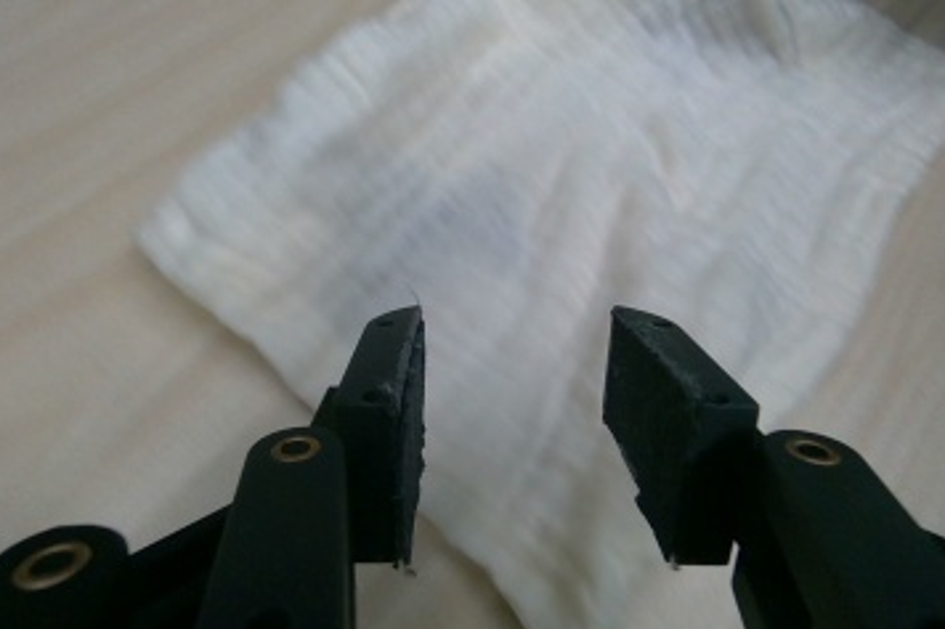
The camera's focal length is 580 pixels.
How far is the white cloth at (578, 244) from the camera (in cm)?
18.9
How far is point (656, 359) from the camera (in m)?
0.085
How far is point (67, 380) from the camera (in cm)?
15.1
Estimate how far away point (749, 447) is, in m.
0.073
